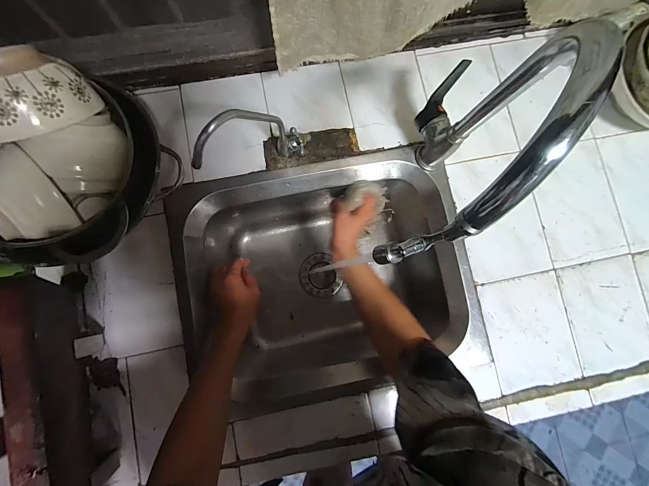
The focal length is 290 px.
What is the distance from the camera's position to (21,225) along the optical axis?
0.37 m

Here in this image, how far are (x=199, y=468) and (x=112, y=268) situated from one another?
1.103 feet

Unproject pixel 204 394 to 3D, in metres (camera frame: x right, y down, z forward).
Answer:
(-0.156, 0.198, 0.380)

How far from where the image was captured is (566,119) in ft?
0.60

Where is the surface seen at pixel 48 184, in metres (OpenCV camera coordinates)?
(-0.343, -0.073, 0.362)

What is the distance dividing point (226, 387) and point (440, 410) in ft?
0.89

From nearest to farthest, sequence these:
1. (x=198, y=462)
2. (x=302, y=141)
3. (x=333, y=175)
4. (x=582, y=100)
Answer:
(x=582, y=100) → (x=198, y=462) → (x=302, y=141) → (x=333, y=175)

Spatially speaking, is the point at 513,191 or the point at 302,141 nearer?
the point at 513,191

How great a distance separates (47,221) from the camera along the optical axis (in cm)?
37.3

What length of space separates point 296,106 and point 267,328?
481 millimetres

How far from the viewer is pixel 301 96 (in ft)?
1.78

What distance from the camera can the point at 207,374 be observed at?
39.4cm

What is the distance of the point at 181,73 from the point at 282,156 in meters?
0.24

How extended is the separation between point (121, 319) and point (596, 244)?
83.2 centimetres

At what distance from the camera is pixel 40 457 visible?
0.786ft

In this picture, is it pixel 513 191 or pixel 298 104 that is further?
pixel 298 104

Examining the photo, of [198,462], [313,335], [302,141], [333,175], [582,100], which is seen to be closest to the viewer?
[582,100]

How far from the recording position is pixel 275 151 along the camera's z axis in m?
0.51

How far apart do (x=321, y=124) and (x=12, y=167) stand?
1.428ft

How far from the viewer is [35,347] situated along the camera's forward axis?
26.1 centimetres

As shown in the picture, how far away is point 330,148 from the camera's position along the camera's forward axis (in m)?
0.52

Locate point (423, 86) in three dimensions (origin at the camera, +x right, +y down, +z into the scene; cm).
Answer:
(18.7, -29.7, 55.1)
